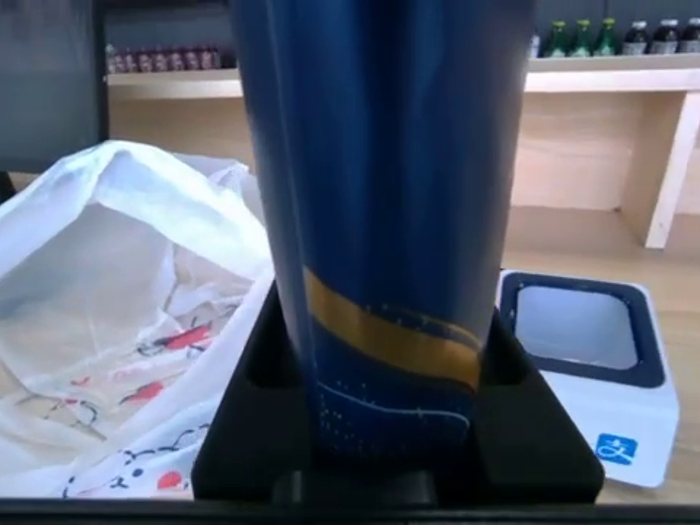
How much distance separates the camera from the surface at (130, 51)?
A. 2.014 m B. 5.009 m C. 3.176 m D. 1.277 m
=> A
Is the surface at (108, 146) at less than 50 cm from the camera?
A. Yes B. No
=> A
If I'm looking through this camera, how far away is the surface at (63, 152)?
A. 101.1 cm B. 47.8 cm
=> B
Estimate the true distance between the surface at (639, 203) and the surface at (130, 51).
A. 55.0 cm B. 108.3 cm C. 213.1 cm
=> C
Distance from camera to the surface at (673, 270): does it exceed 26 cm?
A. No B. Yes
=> B
